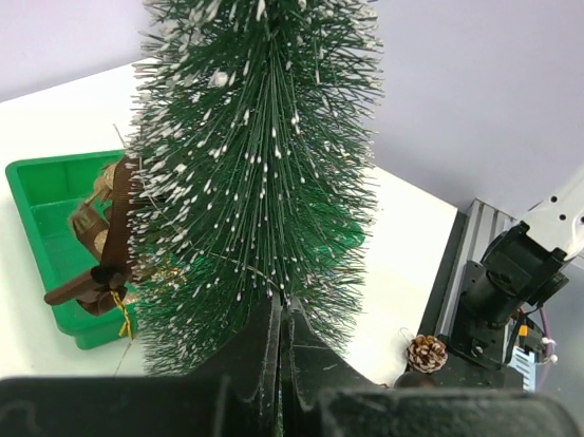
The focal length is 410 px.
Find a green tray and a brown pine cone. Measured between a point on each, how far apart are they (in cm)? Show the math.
Green tray: pixel (50, 187), depth ≈ 49.8 cm
Brown pine cone: pixel (427, 354), depth ≈ 48.2 cm
Gap in the image plane ≈ 49.4 cm
Depth gap = 49.8 − 48.2 = 1.6 cm
Total distance = √(gap in the image plane² + depth gap²) = √(49.4² + 1.6²) = 49.4 cm
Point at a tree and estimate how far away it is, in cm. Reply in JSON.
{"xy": [258, 90], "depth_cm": 12.4}
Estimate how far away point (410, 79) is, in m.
0.741
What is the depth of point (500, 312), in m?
0.536
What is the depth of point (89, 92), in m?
0.716
